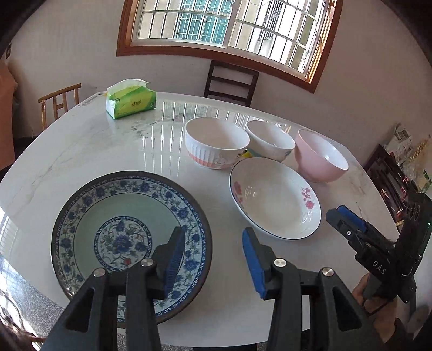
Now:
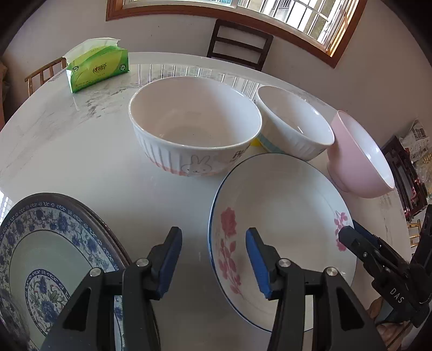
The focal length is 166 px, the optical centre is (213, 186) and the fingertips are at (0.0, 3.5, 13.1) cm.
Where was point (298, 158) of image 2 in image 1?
[274, 160]
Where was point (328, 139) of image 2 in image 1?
[290, 147]
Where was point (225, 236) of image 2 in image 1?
[236, 191]
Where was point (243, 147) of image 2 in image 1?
[241, 151]
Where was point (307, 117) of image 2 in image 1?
[279, 136]
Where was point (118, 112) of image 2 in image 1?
[160, 136]
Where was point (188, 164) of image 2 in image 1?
[217, 158]
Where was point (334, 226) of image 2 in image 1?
[302, 196]
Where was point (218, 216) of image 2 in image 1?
[232, 184]
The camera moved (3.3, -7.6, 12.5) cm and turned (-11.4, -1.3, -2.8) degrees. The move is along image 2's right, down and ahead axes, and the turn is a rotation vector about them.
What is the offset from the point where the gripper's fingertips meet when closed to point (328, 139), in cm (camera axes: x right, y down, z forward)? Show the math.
Match in image 1: (290, 147)
Lens distortion: too large to triangulate
Depth by eye ≈ 16.6 cm
Right of the camera ≈ 14.5 cm
Down from the camera ≈ -5.9 cm
Offset = (right, down, depth) − fingertips = (14.5, -5.9, 16.6) − (0.0, 3.5, 13.1) = (14.5, -9.4, 3.5) cm
Between the fingers? no
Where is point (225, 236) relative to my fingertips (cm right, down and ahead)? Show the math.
Match in image 1: (236, 191)
Lens distortion: small
Corrected for the turn = (236, 191) rotated by (11.4, 1.3, 2.8) degrees = (241, 159)
Disparity in y = 159 − 236 = -77 px
Pixels from centre = 159 − 186 = -27 px
Depth = (focal length × move down − pixels from centre × move ahead) / disparity = (166 × (-7.6) − (-27) × 12.5) / (-77) = (-1261.6 − (-337.5)) / (-77) = -924.1 / (-77) = 12.0 cm
Right of the camera = (x − centre x) × depth / focal length = (225 − 213) × 12.0 / 166 = 0.9 cm
Down from the camera = (y − centre y) × depth / focal length = (236 − 186) × 12.0 / 166 = 3.6 cm
Offset = (right, down, depth) − fingertips = (0.9, 3.6, 12.0) − (0.0, 3.5, 13.1) = (0.9, 0.1, -1.1) cm
Between the fingers? yes
